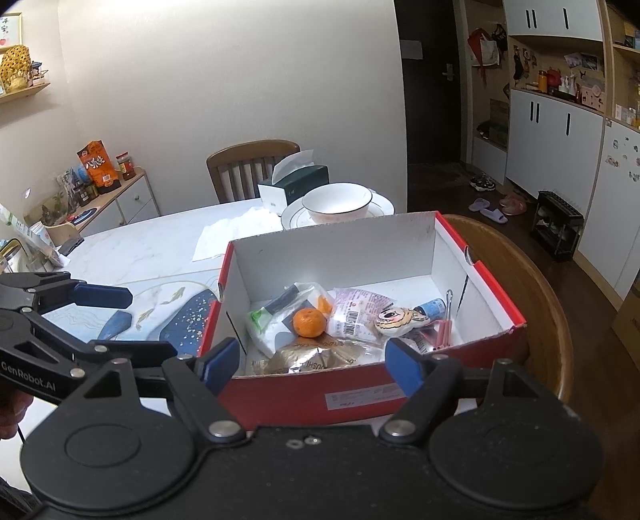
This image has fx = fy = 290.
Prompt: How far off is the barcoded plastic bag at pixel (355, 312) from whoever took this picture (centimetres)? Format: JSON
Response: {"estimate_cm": 32.7}

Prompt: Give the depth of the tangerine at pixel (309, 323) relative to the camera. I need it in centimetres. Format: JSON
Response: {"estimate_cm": 32.6}

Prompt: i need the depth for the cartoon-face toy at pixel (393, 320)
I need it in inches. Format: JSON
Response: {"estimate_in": 11.6}

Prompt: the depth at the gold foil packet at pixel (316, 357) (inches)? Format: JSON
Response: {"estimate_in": 11.2}

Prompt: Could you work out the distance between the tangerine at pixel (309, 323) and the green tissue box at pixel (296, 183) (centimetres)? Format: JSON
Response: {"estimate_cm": 37.9}

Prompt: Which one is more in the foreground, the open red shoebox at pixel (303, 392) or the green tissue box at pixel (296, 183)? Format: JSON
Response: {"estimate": "open red shoebox"}

